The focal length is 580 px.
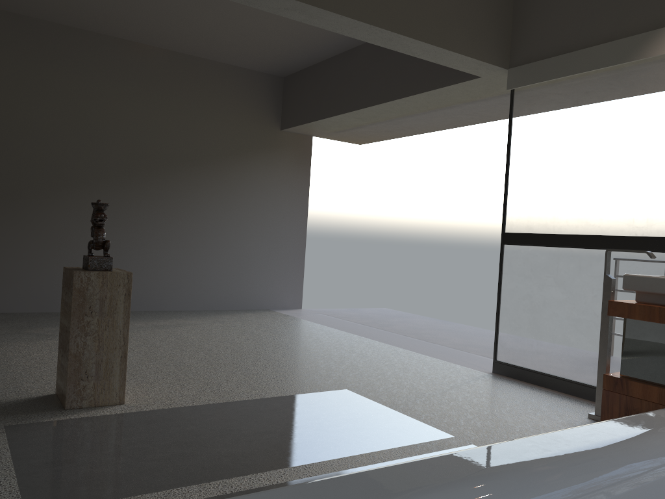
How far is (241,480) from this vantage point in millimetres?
2192

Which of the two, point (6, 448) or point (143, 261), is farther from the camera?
point (143, 261)

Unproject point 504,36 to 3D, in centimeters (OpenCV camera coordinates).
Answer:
(130, -156, 433)

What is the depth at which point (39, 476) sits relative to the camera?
2113 mm

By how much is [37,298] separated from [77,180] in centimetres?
130

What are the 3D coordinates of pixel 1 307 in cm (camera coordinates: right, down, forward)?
(-332, 63, 578)

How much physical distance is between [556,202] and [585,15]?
3.00 metres

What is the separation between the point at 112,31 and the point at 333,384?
459 centimetres

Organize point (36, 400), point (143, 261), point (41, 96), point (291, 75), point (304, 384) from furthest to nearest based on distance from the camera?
point (291, 75) > point (143, 261) > point (41, 96) > point (304, 384) > point (36, 400)

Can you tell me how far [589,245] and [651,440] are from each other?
264cm

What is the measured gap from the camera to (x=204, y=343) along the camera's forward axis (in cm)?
487

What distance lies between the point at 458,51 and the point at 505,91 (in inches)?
41.6

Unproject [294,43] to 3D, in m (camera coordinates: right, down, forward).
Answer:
(-0.40, -2.12, 6.11)

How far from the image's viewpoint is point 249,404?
125 inches

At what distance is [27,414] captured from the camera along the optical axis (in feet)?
9.12

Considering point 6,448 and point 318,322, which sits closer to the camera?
point 6,448

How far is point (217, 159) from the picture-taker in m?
6.97

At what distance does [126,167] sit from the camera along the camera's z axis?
640cm

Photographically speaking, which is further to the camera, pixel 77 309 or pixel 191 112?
pixel 191 112

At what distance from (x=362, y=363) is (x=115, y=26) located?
14.1 feet

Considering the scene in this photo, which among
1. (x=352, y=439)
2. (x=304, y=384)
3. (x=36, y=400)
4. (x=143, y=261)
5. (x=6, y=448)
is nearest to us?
(x=6, y=448)

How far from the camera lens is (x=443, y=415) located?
322 cm

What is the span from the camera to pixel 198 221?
6873 millimetres
